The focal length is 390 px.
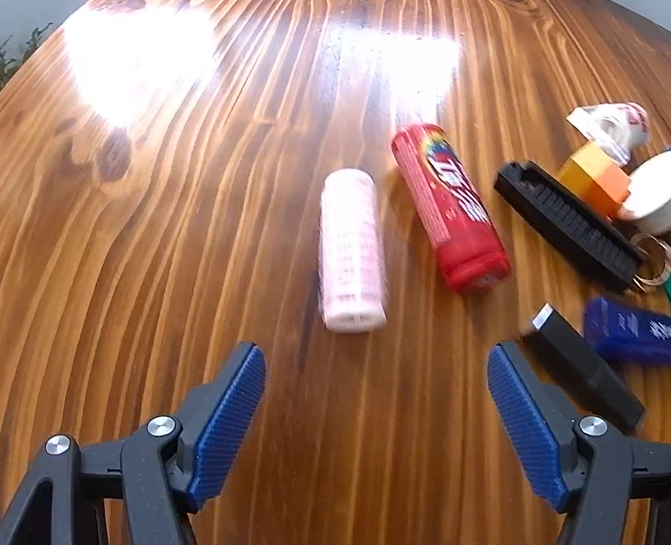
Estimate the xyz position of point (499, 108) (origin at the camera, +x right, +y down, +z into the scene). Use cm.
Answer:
(11.8, -11.9, 24.8)

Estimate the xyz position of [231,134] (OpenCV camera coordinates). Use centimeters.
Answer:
(-6.6, -8.4, 22.6)

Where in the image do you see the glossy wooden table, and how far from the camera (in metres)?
(189, 203), 0.203 metres

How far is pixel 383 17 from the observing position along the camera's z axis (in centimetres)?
29.9

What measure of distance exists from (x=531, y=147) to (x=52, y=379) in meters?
0.32

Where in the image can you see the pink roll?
[351, 260]

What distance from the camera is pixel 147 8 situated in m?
0.31

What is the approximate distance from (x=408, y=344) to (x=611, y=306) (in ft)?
0.35

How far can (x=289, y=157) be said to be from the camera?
0.22m

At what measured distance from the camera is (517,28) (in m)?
0.31

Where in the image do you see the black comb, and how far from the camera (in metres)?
(566, 219), 0.187 metres

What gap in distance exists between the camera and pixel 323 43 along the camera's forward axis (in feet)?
0.90

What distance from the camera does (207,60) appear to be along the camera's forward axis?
26.2cm

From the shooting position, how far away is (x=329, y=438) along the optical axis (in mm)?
155

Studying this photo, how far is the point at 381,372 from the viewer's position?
16.8 centimetres

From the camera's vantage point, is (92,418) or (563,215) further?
(563,215)

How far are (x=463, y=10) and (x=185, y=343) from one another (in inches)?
15.42

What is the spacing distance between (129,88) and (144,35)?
3.50 inches

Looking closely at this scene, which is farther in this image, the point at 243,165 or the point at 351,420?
the point at 243,165

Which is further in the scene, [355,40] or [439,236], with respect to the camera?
[355,40]

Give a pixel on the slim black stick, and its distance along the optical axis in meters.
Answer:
(581,367), 0.149 meters
